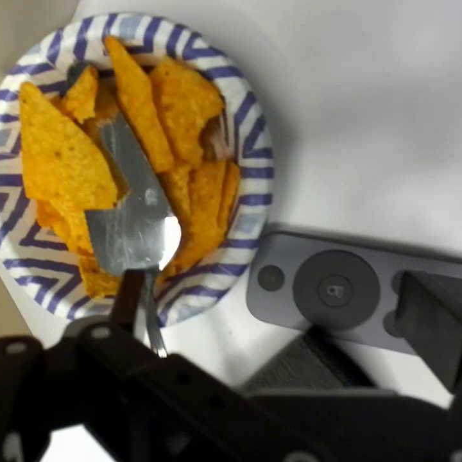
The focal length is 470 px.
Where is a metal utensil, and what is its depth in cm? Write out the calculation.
Position in the image: (133, 230)
Edge pixels: (95, 255), (175, 217)
Apparent size = sqrt((175 - 95)^2 + (255 - 217)^2) = 89 px
True size: about 4.2 cm
Distance = focal length * true size / apparent size = 470 * 4.2 / 89 = 22.2 cm
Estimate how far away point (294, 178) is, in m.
0.230
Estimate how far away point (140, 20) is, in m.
0.205
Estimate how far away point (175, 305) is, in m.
0.213
